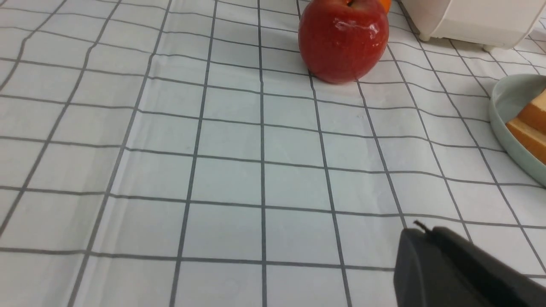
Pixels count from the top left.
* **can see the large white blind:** Nope
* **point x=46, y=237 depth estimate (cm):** 19.9
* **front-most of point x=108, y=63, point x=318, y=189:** point x=318, y=189
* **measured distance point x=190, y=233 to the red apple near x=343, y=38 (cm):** 19.9
